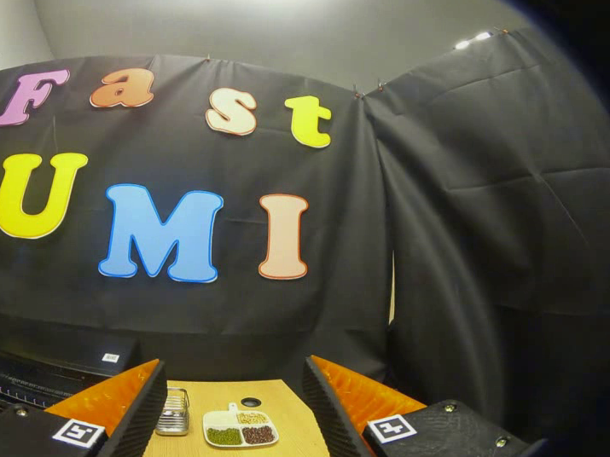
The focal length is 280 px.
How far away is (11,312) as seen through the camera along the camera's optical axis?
1.296ft

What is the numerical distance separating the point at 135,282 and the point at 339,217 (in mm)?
665

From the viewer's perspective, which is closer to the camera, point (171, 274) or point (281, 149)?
point (171, 274)

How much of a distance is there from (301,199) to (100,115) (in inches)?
28.84

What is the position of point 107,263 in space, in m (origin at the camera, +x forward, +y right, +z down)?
(0.571, -0.507, 0.100)

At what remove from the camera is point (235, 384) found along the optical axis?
0.617 meters

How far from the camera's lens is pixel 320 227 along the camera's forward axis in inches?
34.38

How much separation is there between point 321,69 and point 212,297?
126.5 centimetres

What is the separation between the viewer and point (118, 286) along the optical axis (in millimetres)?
573

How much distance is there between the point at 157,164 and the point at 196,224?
0.238m

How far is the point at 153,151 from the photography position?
0.683 meters

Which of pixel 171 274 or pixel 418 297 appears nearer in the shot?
pixel 171 274

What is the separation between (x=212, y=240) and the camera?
0.710m

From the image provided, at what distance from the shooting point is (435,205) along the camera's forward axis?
83.6cm

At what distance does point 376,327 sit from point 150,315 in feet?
2.382

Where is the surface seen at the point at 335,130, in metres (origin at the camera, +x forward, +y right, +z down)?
(1.013, 0.140, -0.434)

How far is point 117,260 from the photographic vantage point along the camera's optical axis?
1.917 ft

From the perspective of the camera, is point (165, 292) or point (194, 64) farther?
point (194, 64)

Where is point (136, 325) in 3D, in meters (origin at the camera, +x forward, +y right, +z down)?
(0.571, -0.429, 0.290)

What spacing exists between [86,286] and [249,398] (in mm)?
548

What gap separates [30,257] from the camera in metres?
0.461
